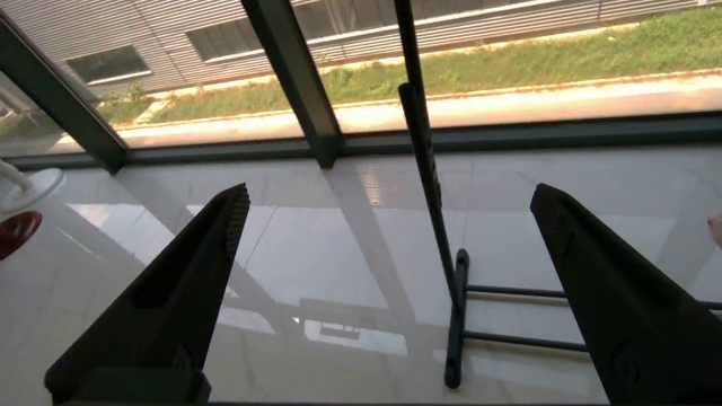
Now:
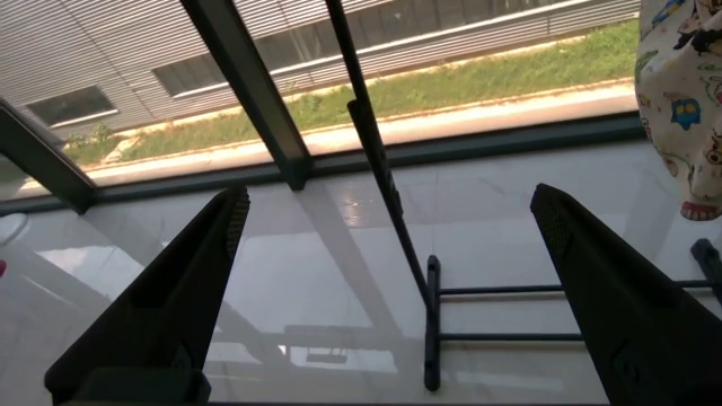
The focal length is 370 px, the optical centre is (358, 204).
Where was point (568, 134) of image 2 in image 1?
[614, 131]
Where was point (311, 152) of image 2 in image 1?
[343, 130]
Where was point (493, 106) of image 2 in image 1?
[530, 93]
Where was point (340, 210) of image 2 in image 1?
[368, 192]
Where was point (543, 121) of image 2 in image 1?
[588, 114]
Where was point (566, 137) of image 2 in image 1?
[612, 133]
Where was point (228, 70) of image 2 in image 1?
[263, 39]
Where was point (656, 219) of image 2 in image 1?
[702, 229]
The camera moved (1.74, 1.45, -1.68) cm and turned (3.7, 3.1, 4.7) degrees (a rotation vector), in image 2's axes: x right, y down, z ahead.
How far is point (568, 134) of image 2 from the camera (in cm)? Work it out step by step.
Same point in image 1: (614, 131)
Lens distortion: small
Corrected for the turn = (614, 131) rotated by (-3.7, -3.1, -4.7) degrees = (577, 139)
Parallax in x = 577 − 568 = 9 px, too small to triangulate
Estimated depth ≈ 104.7 cm
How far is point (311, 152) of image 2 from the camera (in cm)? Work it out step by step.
Same point in image 1: (343, 130)
Lens distortion: small
Corrected for the turn = (343, 130) rotated by (-3.7, -3.1, -4.7) degrees = (318, 157)
Parallax in x = 318 − 311 = 7 px, too small to triangulate
Estimated depth ≈ 133.4 cm
